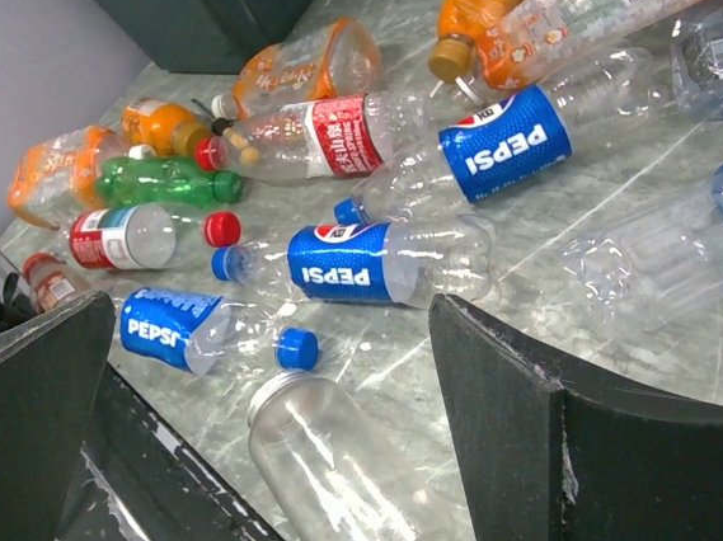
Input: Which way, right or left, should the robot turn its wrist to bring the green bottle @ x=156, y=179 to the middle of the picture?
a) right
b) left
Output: b
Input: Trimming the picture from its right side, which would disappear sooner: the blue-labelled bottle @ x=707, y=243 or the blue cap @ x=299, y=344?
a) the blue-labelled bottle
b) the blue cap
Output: a
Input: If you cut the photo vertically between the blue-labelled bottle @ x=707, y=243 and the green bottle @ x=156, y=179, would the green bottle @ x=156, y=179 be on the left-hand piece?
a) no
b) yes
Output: b
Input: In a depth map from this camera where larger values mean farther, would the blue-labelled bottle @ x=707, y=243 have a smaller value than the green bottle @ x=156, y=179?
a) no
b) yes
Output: b
